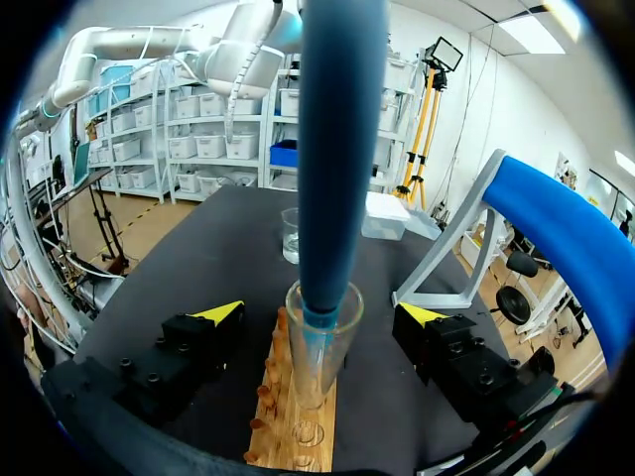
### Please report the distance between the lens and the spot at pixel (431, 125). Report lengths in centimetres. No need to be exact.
Around 152 centimetres.

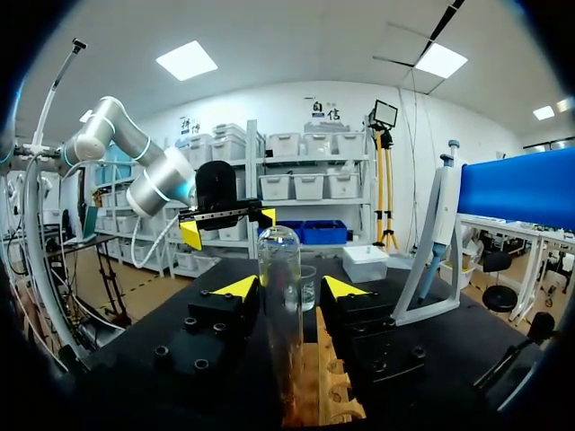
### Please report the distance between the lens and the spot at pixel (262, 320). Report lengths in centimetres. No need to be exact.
Around 31 centimetres.

